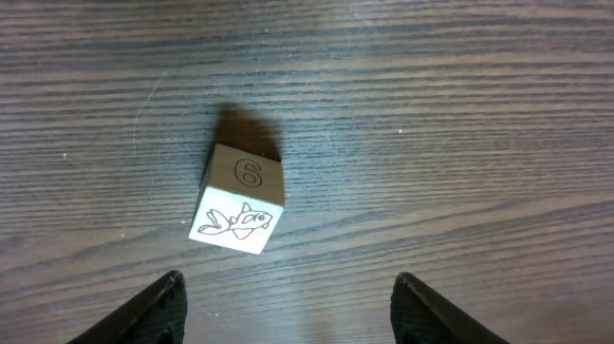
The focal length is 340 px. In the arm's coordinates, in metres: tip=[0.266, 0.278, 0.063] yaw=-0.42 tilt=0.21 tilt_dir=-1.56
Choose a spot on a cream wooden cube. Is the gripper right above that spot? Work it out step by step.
Cream wooden cube: pixel (240, 205)
Spot straight below the gripper: (276, 176)
Gap right in the picture ≈ -0.015 m
Gap up in the picture ≈ -0.003 m
Picture right, in the arm's axes = (cos(yaw), sin(yaw)) = (cos(-0.42), sin(-0.42)) = (0.913, -0.408)
Picture up, in the arm's axes = (-sin(yaw), cos(yaw)) = (0.408, 0.913)
Move = gap right · picture right + gap up · picture up = -0.015 · (0.913, -0.408) + (-0.003) · (0.408, 0.913) = (-0.015, 0.003) m
Target = tip + move = (0.266, 0.278) + (-0.015, 0.003) = (0.251, 0.281) m
Length of the move = √((-0.015)² + 0.003²) = 0.015 m
Lined up (within 0.02 m)? 0.015 < 0.02, so yes
